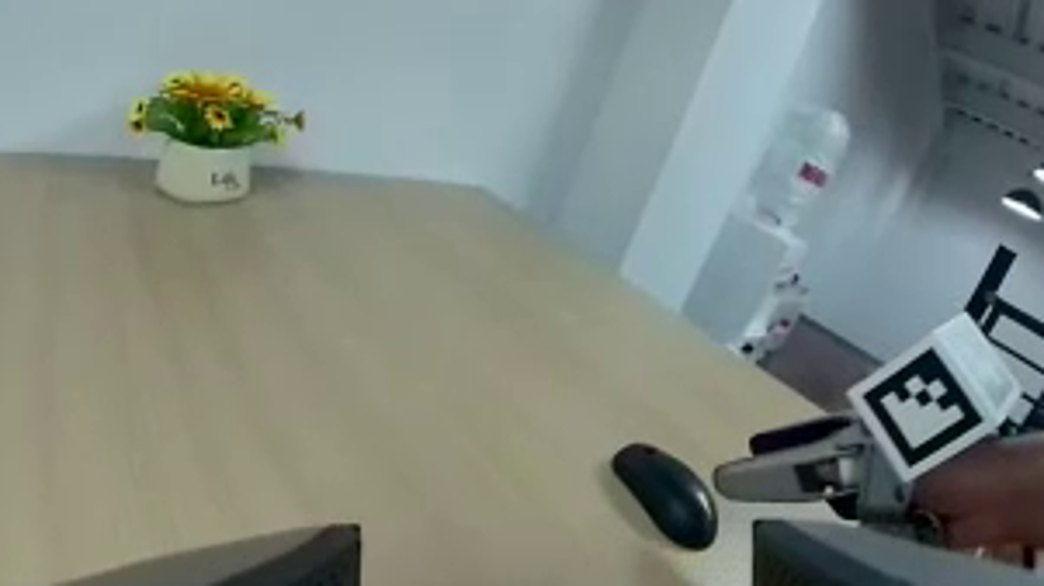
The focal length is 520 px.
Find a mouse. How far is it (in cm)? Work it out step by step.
Position in the image: (660, 494)
Edge pixels: (624, 448), (712, 537)
Apparent size = √((712 - 624)² + (537 - 448)²) = 125 px
Physical size ≈ 10.7 cm
Depth = focal length · physical size / apparent size = 520 · 10.7 / 125 = 44.5 cm
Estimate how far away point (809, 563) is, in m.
0.070
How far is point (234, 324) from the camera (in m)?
0.432
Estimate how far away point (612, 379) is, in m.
0.611
